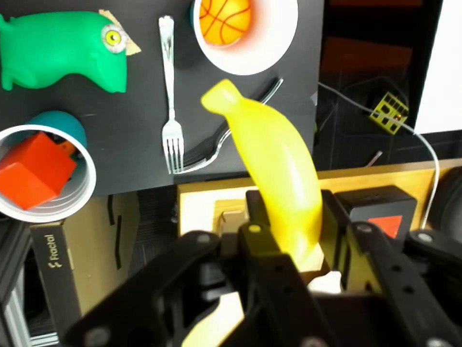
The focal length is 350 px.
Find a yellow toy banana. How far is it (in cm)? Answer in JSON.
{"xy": [278, 150], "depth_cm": 15.1}
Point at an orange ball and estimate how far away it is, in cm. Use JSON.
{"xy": [224, 20], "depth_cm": 36.9}
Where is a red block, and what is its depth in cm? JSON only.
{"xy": [32, 169], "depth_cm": 30.9}
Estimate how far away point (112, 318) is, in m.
0.09
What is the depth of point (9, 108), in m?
0.40
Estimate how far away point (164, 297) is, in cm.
9.4
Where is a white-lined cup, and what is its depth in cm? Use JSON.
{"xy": [271, 53], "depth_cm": 34.2}
